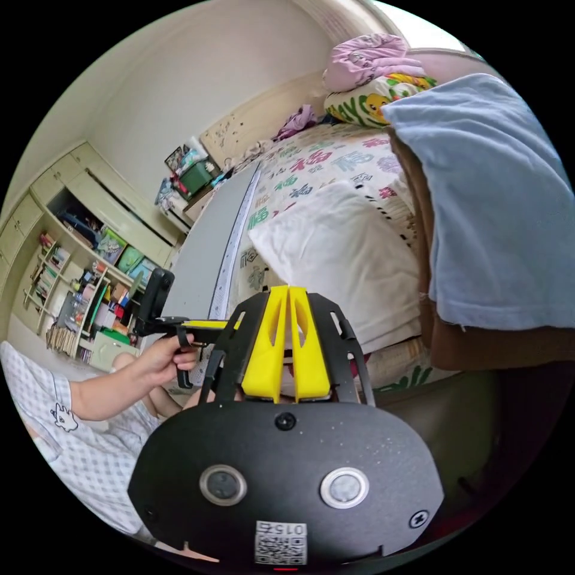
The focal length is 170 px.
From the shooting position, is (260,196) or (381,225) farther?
(260,196)

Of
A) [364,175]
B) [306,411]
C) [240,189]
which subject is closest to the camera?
[306,411]

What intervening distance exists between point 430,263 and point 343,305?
0.499ft

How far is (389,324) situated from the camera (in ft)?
0.724

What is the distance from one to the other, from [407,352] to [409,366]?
0.095ft

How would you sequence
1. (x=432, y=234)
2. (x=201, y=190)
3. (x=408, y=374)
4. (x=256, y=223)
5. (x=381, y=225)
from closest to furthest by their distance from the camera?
1. (x=432, y=234)
2. (x=408, y=374)
3. (x=381, y=225)
4. (x=256, y=223)
5. (x=201, y=190)

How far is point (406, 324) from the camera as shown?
0.208 metres

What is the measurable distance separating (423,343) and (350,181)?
1.606 feet

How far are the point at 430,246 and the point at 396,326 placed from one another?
120 millimetres

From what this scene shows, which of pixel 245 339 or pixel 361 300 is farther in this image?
pixel 361 300

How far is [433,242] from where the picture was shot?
0.149 meters

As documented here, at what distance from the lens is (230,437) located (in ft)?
0.126

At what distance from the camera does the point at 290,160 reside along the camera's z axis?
0.842 metres

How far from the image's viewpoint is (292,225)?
1.412 feet

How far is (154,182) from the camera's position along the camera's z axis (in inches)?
72.92

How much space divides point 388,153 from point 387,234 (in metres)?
0.495

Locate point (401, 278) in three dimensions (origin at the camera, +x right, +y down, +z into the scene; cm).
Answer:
(17.7, -2.0, 22.9)

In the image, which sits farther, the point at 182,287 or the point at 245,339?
the point at 182,287

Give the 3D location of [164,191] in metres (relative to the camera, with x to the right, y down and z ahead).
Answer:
(-1.669, -1.336, 1.661)

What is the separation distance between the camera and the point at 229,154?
5.491ft

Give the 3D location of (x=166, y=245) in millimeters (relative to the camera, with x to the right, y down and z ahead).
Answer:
(-2101, -779, 2402)

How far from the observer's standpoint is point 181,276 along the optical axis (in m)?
0.683

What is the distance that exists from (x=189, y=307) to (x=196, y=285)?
8.8 centimetres
